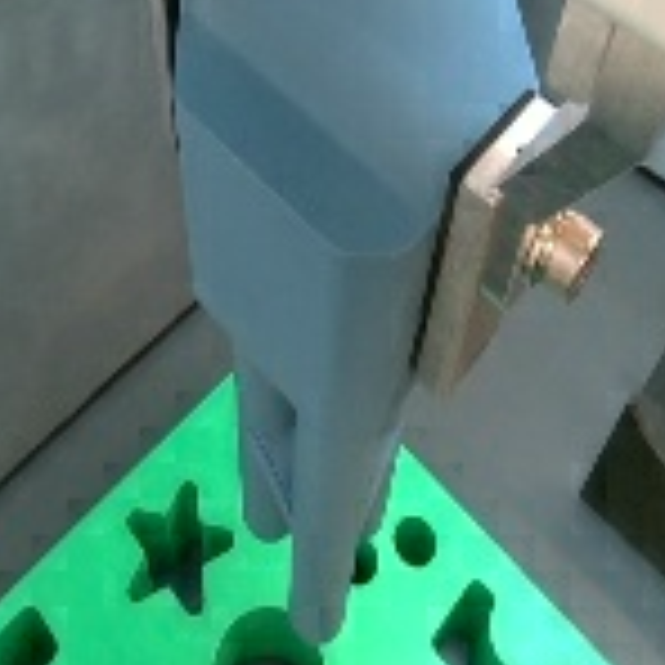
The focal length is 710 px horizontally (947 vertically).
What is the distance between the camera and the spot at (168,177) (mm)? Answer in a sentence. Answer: The distance from the camera to the spot at (168,177) is 463 millimetres.
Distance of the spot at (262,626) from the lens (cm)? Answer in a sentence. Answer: The camera sees the spot at (262,626) at a depth of 35.0 centimetres.
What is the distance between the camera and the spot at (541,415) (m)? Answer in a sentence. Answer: Seen from the camera, the spot at (541,415) lies at a depth of 0.469 metres.
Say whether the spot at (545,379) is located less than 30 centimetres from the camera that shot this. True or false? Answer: false
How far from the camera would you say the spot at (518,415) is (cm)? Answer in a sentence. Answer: The estimated depth of the spot at (518,415) from the camera is 46.8 centimetres.
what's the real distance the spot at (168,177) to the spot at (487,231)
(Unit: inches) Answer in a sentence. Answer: From the spot at (168,177) to the spot at (487,231) it is 14.7 inches.
